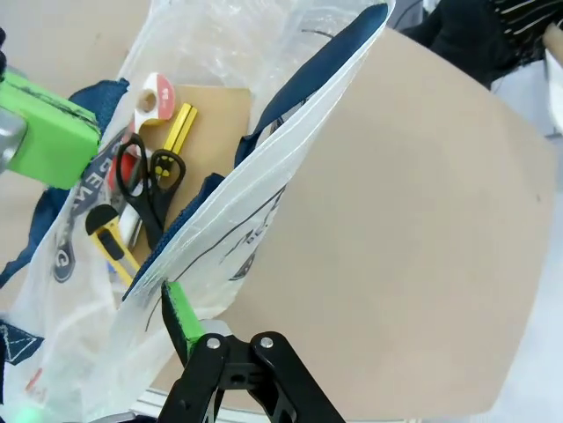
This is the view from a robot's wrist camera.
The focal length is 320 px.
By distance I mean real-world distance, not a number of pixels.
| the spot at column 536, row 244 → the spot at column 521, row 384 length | 20.0 centimetres |
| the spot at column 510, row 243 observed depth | 30.9 centimetres |
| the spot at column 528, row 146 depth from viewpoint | 31.0 centimetres |
